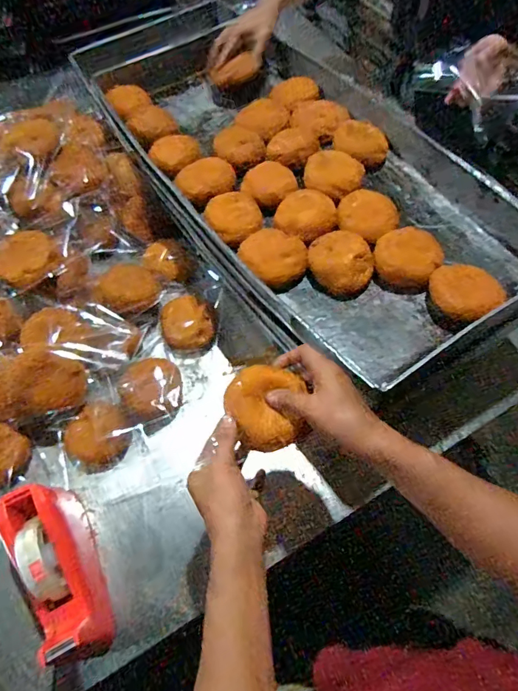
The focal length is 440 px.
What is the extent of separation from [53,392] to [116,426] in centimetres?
10.1

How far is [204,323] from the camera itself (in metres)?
0.710

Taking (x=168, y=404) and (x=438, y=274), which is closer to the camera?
(x=438, y=274)

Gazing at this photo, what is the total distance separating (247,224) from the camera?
25.84 inches

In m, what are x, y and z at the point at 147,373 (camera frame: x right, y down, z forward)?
(-0.171, 0.043, 0.672)

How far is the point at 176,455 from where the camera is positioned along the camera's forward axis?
646 mm

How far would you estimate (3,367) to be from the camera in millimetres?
607

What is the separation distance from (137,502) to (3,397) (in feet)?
0.781

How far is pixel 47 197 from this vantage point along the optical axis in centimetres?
72.6

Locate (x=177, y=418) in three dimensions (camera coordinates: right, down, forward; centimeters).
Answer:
(-12.5, 11.3, 67.4)

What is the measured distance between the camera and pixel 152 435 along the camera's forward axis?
2.167ft

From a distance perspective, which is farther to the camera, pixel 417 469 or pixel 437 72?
pixel 437 72

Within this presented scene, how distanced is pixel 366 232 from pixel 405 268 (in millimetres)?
90

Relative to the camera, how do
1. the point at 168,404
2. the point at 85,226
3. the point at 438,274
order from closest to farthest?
the point at 438,274
the point at 168,404
the point at 85,226

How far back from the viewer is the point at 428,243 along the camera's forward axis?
62.5 centimetres

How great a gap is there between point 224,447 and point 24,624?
0.382 metres

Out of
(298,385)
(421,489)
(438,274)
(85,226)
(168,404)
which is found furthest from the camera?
(85,226)

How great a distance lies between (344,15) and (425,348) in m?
0.851

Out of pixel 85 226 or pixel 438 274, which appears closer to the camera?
pixel 438 274

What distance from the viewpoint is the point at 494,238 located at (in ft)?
2.184

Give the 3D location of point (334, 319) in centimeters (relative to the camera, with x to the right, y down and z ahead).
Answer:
(10.5, -3.7, 61.3)

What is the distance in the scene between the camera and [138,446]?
2.136 ft

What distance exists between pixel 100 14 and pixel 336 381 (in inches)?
51.64
